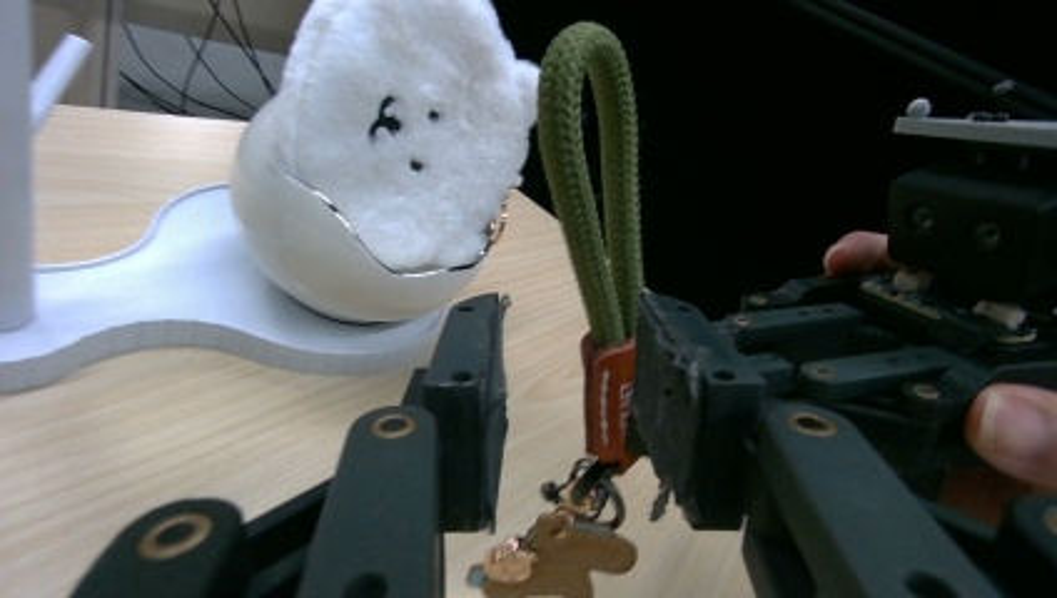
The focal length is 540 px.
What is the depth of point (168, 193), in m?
0.336
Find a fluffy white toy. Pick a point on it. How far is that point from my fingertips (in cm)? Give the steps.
Where the fingertips would meet: pixel (574, 335), depth: about 11.4 cm
Fluffy white toy: pixel (397, 118), depth: about 26.4 cm
Ahead = object depth - fingertip depth = 26.4 - 11.4 = 15.0 cm
Right of the fingertips: about -7.4 cm
Down from the fingertips: about -9.6 cm
Straight-line distance = sqrt(ahead^2 + right^2 + down^2) = sqrt(15.0^2 + (-7.4)^2 + (-9.6)^2) = 19.3 cm
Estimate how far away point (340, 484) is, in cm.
6.1
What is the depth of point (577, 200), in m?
0.108
